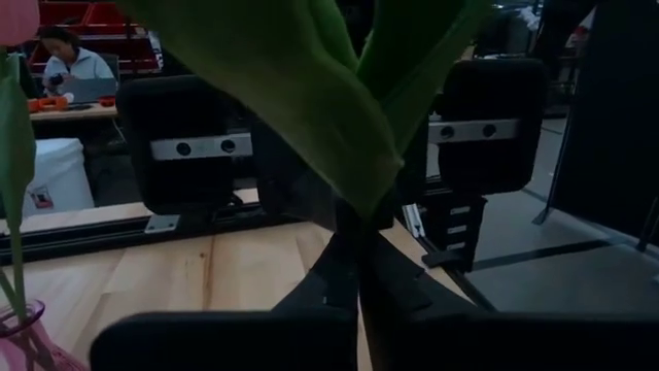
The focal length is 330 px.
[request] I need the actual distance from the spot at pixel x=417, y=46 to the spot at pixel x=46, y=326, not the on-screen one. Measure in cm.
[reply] 53.2 cm.
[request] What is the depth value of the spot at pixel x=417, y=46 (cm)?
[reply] 7.6 cm.
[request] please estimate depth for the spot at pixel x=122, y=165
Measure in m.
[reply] 2.923 m.
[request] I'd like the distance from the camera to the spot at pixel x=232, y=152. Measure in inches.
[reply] 5.9 in.
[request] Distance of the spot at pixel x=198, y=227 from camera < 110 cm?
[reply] Yes.
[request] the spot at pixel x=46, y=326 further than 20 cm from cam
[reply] Yes.
